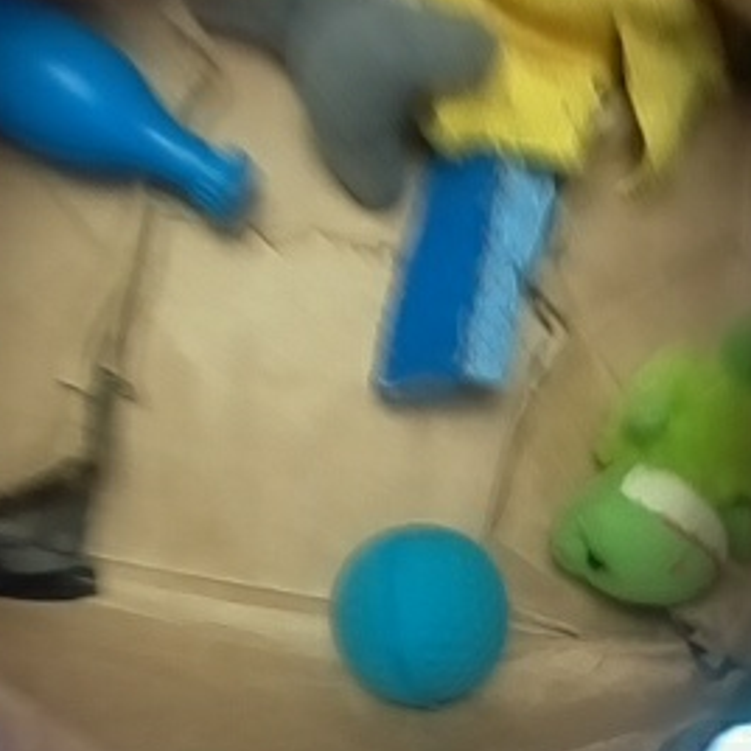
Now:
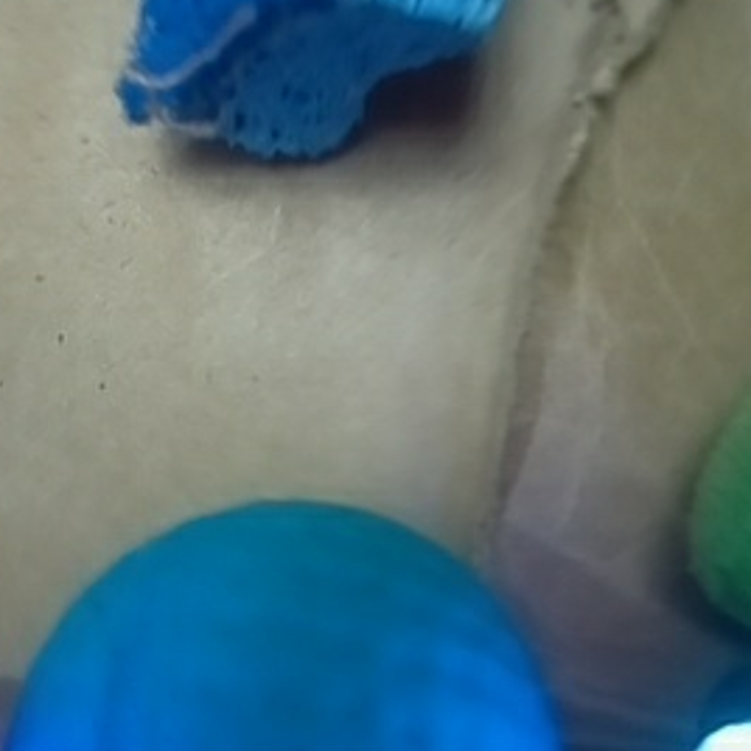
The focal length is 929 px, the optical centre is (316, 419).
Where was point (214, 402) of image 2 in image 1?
[385, 489]
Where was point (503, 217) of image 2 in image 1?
[496, 426]
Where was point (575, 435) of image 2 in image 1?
[520, 508]
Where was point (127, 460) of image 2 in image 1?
[351, 510]
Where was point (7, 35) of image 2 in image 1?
[313, 346]
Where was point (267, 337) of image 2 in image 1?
[407, 466]
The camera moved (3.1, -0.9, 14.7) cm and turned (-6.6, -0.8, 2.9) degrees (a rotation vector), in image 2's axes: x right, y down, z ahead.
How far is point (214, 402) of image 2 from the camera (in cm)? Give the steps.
Match in image 1: (385, 489)
Lens distortion: small
Without the rotation = (385, 489) rotated by (6.6, 0.8, -2.9) degrees = (399, 378)
Shift in x = 399 − 214 = 185 px
Pixels from centre = 399 − 316 = 83 px
Depth = (focal length × move right − pixels from centre × move ahead) / shift = (929 × 3.1 − 83 × 14.7) / 185 = (2879.9 − 1220.1) / 185 = 1659.8 / 185 = 9.0 cm
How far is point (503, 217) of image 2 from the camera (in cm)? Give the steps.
Match in image 1: (496, 426)
Lens distortion: small
Without the rotation = (496, 426) rotated by (6.6, 0.8, -2.9) degrees = (508, 309)
Shift in y = 309 − 217 = 92 px
Pixels from centre = 309 − 419 = -110 px
Depth = (focal length × move down − pixels from centre × move ahead) / shift = (929 × (-0.9) − (-110) × 14.7) / 92 = (-836.1 − (-1617)) / 92 = 780.9 / 92 = 8.5 cm
